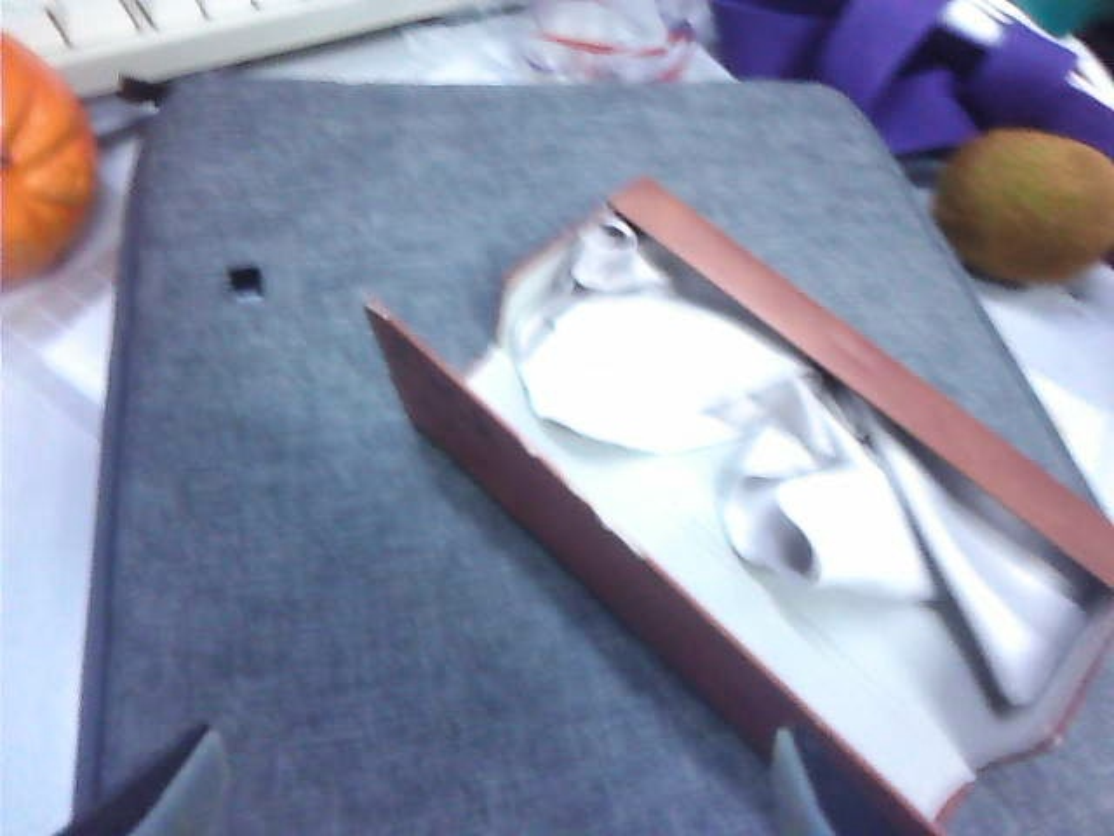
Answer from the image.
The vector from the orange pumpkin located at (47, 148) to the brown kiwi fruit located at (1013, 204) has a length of 32 centimeters.
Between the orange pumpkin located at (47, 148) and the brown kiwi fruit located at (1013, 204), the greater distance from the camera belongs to the brown kiwi fruit.
